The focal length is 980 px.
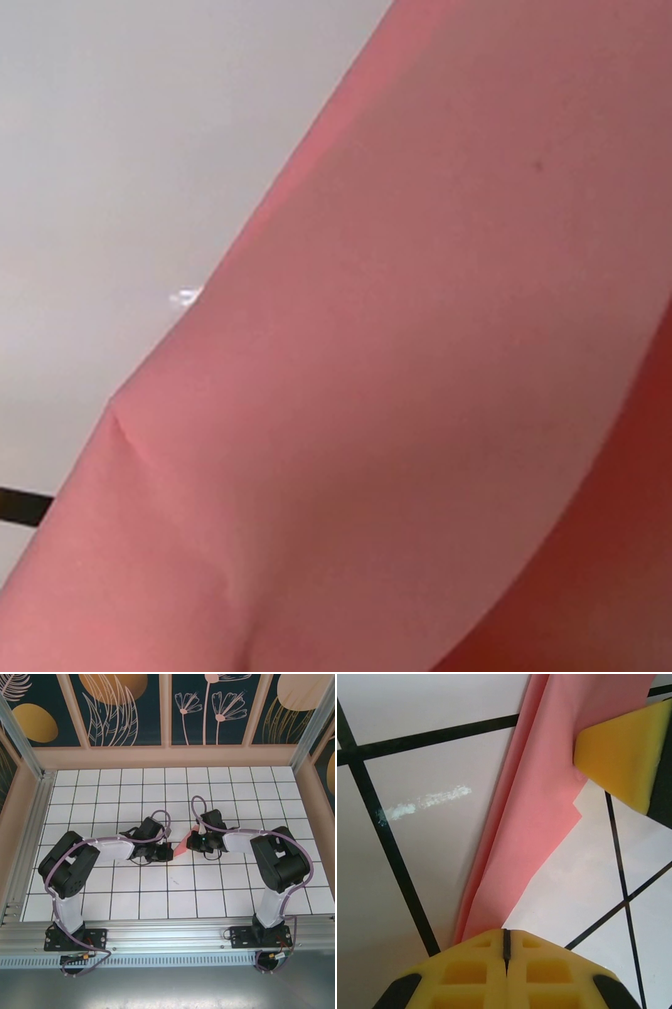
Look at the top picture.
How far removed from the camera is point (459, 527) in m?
0.077

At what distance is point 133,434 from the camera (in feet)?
0.305

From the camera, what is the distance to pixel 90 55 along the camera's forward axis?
0.098 meters

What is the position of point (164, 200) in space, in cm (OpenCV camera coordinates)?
(-1.7, -1.3, 9.6)

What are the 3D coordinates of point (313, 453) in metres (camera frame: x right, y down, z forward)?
(-0.002, 0.010, 0.082)

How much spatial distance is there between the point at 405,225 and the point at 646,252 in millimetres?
18

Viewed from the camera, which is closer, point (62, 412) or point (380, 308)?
point (380, 308)

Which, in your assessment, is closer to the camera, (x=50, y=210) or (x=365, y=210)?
(x=365, y=210)

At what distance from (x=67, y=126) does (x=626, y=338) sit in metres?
0.061

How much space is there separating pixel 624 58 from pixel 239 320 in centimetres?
3.7

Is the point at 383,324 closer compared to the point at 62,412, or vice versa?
the point at 383,324

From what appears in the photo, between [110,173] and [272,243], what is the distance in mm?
24

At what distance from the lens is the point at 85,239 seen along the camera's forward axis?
0.101 metres

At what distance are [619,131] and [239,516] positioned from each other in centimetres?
4.5

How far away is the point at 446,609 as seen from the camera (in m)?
0.078

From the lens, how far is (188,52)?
0.093 metres

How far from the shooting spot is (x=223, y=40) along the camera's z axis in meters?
0.091

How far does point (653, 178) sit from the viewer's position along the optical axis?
0.068 metres

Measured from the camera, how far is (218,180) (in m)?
0.092

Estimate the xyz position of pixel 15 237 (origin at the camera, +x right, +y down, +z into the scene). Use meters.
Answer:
(-0.035, -0.011, 0.105)
